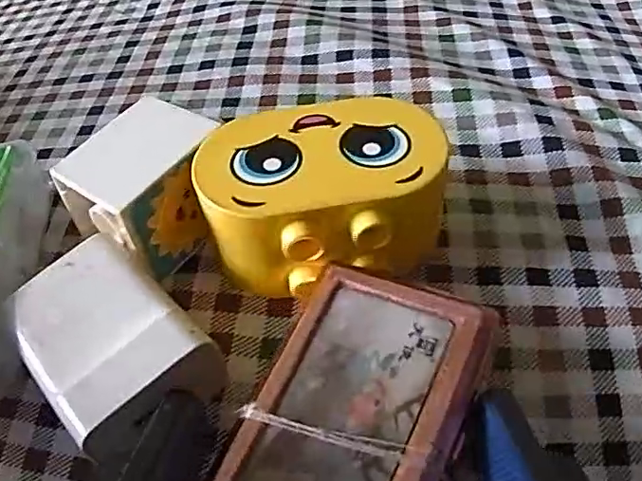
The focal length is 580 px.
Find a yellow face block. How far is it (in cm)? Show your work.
Location: (299, 191)
Edge pixels: (208, 221), (446, 166)
Size in the image = √((446 - 208)² + (221 - 166)²) = 244 px
Actual size ≈ 5.6 cm
Distance = focal length × actual size / size in the image = 580 × 5.6 / 244 = 13.3 cm
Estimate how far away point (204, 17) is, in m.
0.246
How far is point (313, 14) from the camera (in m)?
0.238
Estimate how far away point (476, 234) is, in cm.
15.9
